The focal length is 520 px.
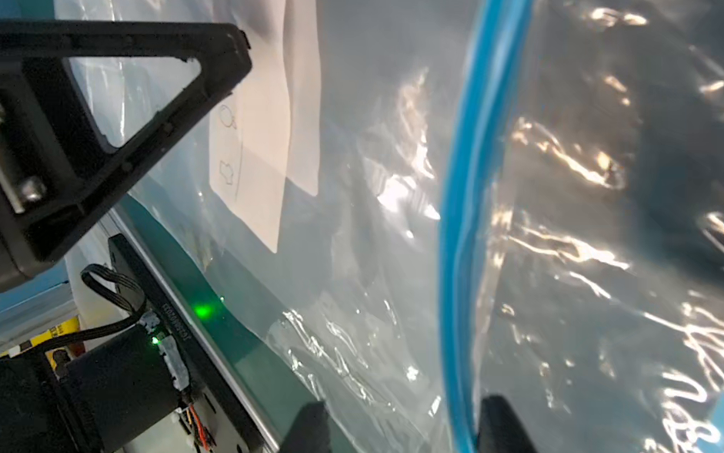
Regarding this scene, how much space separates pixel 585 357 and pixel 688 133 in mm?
59

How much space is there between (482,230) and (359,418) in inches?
4.89

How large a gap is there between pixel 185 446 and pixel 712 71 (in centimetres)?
49.8

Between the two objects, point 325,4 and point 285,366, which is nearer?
point 325,4

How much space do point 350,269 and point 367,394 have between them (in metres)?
0.05

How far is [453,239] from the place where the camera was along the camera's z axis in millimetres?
146

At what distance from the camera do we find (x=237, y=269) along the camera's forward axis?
10.64 inches

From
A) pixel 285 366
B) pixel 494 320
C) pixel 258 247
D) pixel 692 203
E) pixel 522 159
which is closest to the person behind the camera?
pixel 692 203

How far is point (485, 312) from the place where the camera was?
0.483 ft

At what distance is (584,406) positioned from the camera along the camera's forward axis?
0.13 metres

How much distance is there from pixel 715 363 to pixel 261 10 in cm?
15.6

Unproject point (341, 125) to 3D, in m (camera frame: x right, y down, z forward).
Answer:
(-0.006, -0.031, 0.163)

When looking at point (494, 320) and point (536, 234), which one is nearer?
point (536, 234)

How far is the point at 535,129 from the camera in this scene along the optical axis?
113mm

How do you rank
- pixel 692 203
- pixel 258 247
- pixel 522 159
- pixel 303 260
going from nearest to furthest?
pixel 692 203
pixel 522 159
pixel 303 260
pixel 258 247

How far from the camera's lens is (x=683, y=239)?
0.10 meters

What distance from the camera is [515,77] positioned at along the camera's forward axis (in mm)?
111

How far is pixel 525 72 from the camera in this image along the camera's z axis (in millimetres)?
109

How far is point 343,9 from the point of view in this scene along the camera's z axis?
0.466 ft

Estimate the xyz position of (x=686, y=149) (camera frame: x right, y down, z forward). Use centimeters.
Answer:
(6.0, -1.4, 9.1)

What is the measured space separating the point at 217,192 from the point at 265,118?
70 mm

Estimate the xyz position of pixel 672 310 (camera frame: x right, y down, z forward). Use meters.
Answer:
(0.064, 0.015, 0.106)

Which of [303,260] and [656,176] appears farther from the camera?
[303,260]
